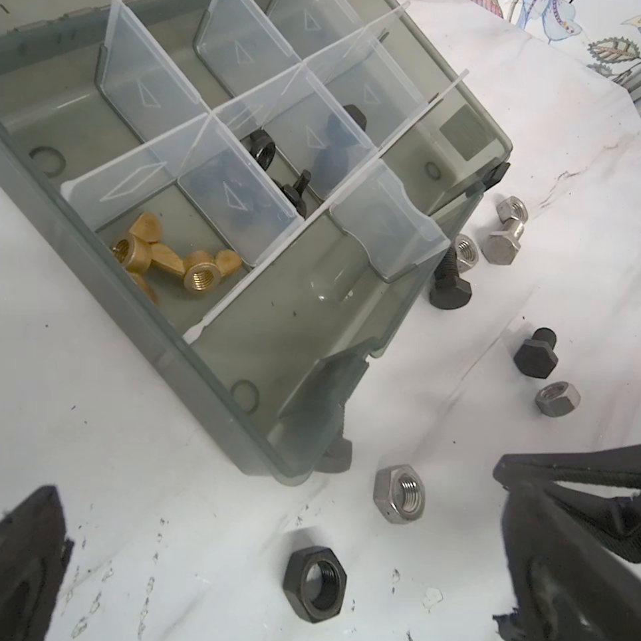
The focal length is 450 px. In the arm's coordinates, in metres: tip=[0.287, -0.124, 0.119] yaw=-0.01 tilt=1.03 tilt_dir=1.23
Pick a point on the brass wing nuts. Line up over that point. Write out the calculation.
Brass wing nuts: pixel (171, 266)
Where the gripper would land: (152, 511)
Gap right in the image ≈ -0.007 m, after correcting for the viewing angle (in raw pixels, the point is right of the landing spot)
Gap up in the image ≈ 0.094 m
Image right, in the arm's axes = (cos(yaw), sin(yaw)) = (cos(-0.01), sin(-0.01)) = (1.000, -0.010)
Image up, in the arm's axes = (-sin(yaw), cos(yaw)) = (0.010, 1.000)
Move = gap right * image right + gap up * image up = -0.007 * (1.000, -0.010) + 0.094 * (0.010, 1.000) = (-0.006, 0.094) m
New position = tip + move = (0.287, -0.124) + (-0.006, 0.094) = (0.281, -0.030) m
Distance to move = sqrt((-0.006)^2 + 0.094^2) = 0.094 m
Lined up before moving (within 0.02 m)? 0.094 >= 0.02, so no
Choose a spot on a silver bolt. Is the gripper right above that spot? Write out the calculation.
Silver bolt: pixel (504, 242)
Where the gripper would land: (152, 511)
Gap right in the image ≈ 0.241 m
Gap up in the image ≈ 0.167 m
Image right, in the arm's axes = (cos(yaw), sin(yaw)) = (cos(-0.01), sin(-0.01)) = (1.000, -0.010)
Image up, in the arm's axes = (-sin(yaw), cos(yaw)) = (0.010, 1.000)
Move = gap right * image right + gap up * image up = 0.241 * (1.000, -0.010) + 0.167 * (0.010, 1.000) = (0.243, 0.165) m
New position = tip + move = (0.287, -0.124) + (0.243, 0.165) = (0.530, 0.041) m
Distance to move = sqrt(0.243^2 + 0.165^2) = 0.294 m
Lined up (within 0.02 m)? 0.294 >= 0.02, so no
